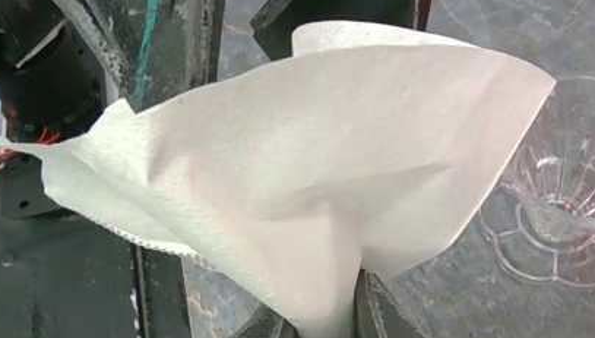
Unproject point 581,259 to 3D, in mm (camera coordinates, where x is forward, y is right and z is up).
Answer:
(372, 174, -55)

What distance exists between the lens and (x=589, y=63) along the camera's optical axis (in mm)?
472

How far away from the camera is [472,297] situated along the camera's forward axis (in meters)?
0.364

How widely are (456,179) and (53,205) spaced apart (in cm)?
36.5

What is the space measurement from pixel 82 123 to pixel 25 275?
0.120m

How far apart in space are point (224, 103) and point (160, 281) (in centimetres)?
32.4

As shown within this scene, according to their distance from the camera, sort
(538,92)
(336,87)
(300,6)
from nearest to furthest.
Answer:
(336,87)
(538,92)
(300,6)

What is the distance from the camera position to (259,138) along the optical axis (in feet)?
0.290

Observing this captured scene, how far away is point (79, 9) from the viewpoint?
0.380 ft

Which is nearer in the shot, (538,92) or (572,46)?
(538,92)

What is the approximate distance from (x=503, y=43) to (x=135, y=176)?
45.9 cm

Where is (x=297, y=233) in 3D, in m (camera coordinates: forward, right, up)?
(0.093, 0.000, -0.010)

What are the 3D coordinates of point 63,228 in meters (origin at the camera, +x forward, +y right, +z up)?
(0.419, -0.151, -0.040)

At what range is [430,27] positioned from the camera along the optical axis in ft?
1.678

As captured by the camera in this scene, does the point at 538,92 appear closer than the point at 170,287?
Yes

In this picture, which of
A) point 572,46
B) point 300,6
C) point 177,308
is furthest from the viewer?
point 572,46

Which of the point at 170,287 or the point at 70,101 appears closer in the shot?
the point at 170,287

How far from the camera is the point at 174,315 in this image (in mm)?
379

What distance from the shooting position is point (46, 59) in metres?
0.419

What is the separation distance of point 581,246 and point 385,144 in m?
0.325

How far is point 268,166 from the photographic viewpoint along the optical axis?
0.291 feet

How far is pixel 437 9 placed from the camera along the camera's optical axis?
52.5 centimetres

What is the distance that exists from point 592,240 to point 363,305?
31.4cm
